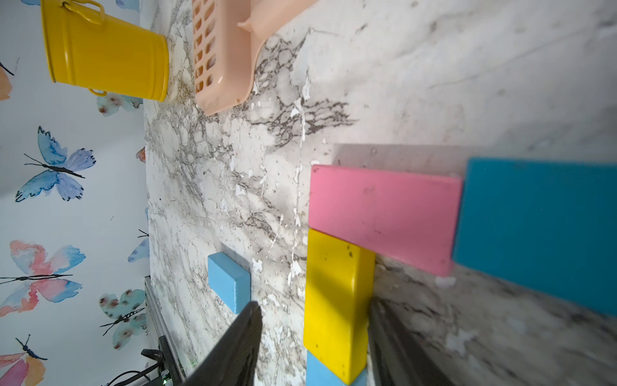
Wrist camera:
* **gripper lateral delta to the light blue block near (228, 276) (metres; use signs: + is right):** -0.068
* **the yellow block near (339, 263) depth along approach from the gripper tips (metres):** 0.009
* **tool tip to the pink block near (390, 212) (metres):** 0.055
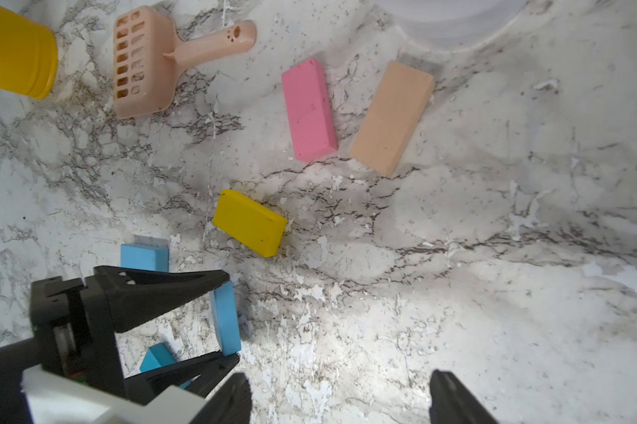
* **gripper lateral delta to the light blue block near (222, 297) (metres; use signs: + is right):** -0.081
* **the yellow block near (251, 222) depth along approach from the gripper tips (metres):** 0.139
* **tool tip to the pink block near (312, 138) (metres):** 0.153
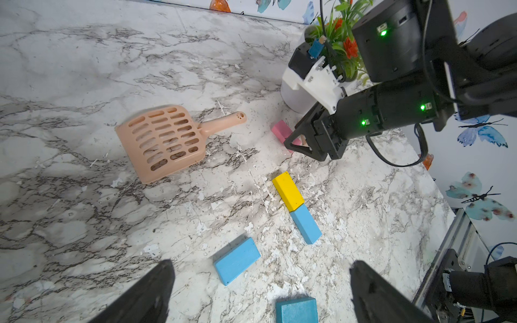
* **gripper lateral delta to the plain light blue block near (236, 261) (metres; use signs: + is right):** -0.033
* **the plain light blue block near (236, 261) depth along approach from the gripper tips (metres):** 0.097
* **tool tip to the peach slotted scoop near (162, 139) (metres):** 0.216
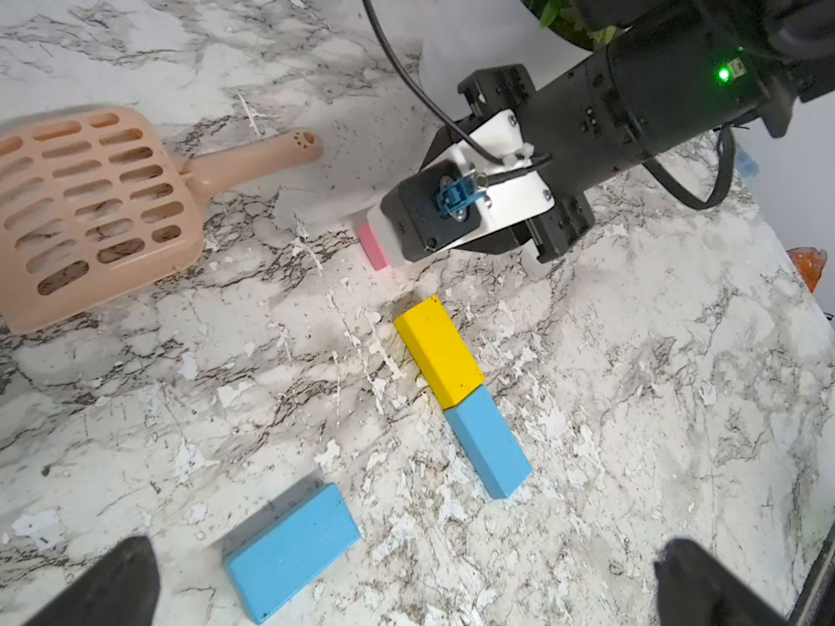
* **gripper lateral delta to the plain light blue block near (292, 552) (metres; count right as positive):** -0.052
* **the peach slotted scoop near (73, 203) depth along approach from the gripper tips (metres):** 0.163
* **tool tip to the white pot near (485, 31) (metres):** 0.321
